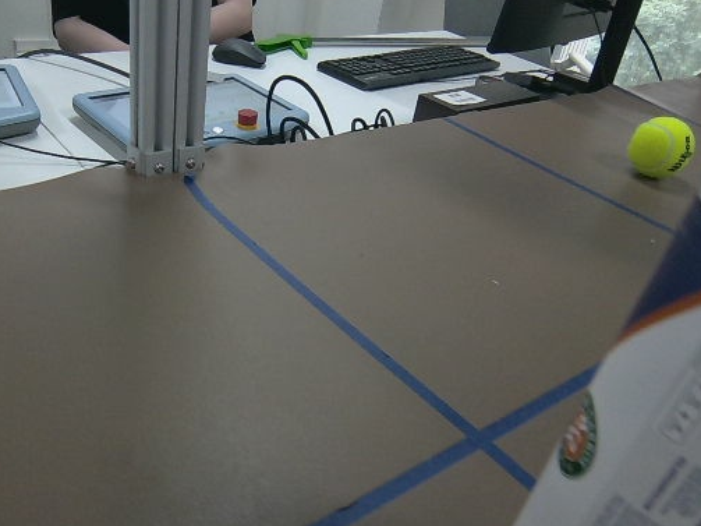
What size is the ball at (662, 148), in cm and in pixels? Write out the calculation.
Real size ≈ 6.4 cm
Edges: (648, 120), (674, 171)
Size in pixels = √((674 − 648)² + (171 − 120)²) = 57 px
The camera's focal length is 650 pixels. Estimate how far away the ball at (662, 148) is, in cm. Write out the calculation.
Distance = focal length × real size / size in pixels = 650 × 6.4 / 57 = 73.0 cm
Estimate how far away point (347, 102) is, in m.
1.150
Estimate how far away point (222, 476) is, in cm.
33.2
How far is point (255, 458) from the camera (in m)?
0.345
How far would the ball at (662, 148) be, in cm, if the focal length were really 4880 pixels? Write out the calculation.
Distance = focal length × real size / size in pixels = 4880 × 6.4 / 57 = 547.9 cm
